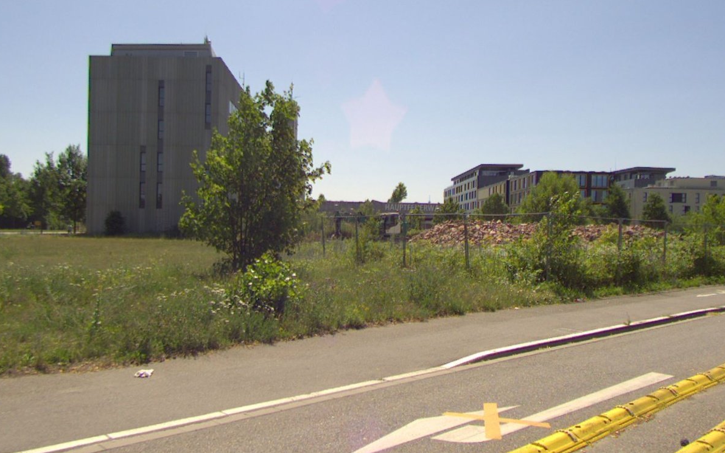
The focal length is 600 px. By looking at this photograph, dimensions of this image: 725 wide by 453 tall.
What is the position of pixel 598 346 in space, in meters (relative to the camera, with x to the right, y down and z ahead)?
(3.26, 1.61, 8.60)

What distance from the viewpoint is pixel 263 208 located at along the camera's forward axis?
15.9m

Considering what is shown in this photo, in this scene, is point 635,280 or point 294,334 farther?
point 635,280

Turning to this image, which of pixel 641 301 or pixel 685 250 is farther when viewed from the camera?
pixel 685 250

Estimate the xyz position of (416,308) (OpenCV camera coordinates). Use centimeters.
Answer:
(91, 137, 1050)

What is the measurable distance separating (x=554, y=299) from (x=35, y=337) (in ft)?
34.2

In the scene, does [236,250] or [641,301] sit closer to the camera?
[641,301]

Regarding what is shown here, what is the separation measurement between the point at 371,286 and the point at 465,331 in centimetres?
441

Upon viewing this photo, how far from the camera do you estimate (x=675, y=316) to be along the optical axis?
468 inches

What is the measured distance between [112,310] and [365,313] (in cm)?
385

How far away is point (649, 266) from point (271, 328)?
46.8 ft

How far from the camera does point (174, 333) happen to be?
7.31m

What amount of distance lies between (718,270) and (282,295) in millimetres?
18564

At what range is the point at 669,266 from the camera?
64.5 feet

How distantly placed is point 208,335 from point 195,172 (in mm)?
9927

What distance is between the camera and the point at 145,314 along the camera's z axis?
823 centimetres

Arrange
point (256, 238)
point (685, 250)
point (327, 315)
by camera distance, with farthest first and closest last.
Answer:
point (685, 250) → point (256, 238) → point (327, 315)

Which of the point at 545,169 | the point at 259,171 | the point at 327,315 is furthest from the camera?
the point at 545,169

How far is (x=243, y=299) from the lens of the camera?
29.2 feet

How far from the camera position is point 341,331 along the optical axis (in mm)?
8835

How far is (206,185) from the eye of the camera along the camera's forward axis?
55.0ft

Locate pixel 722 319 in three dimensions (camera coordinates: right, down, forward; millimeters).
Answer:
(6878, 1719, 12009)

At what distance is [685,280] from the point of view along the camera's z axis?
19117mm
